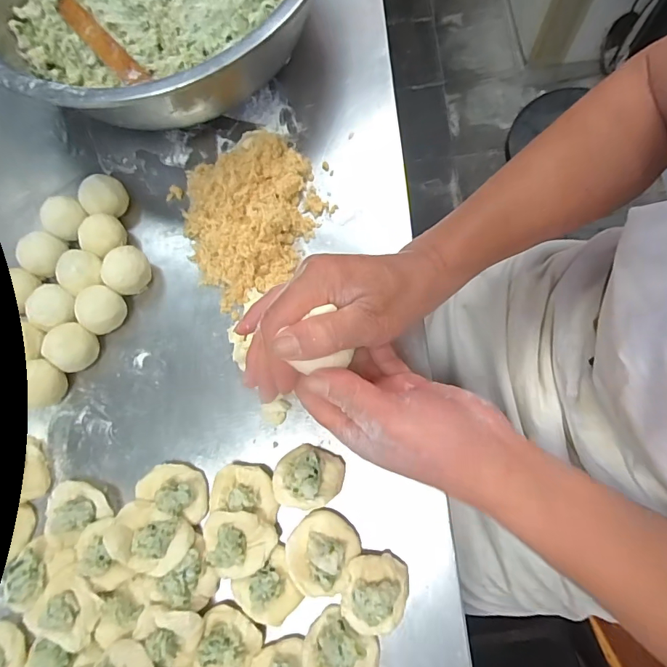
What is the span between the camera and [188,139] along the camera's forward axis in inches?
18.17

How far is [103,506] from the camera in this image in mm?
350

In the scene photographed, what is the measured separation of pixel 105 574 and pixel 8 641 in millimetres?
91

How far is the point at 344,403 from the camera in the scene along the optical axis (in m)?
0.254

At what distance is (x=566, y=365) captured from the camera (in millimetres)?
376

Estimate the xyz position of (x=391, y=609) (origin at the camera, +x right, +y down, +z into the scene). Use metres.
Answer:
(0.044, 0.210, 0.315)

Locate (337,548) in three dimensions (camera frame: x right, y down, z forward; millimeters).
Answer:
(3, 168, 325)

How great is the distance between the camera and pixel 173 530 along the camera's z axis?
33.3cm

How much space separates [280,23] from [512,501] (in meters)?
0.396

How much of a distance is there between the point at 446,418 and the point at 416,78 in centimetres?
151.4

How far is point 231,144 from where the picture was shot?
1.500ft

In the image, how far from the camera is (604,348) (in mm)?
291

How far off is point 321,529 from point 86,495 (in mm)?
200

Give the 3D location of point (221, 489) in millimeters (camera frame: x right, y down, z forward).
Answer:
(-94, 130, 346)

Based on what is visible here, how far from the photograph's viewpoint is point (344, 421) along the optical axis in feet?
0.852

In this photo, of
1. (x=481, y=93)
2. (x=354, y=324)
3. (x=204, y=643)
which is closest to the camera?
(x=354, y=324)

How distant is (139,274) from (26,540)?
0.249 meters

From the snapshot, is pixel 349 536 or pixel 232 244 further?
pixel 232 244

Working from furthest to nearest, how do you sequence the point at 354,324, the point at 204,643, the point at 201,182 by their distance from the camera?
the point at 201,182
the point at 204,643
the point at 354,324

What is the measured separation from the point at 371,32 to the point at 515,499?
1.641 feet

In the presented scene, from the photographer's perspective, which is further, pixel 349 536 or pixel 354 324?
pixel 349 536

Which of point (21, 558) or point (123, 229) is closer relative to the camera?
point (21, 558)

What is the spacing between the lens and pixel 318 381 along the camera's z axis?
0.868ft
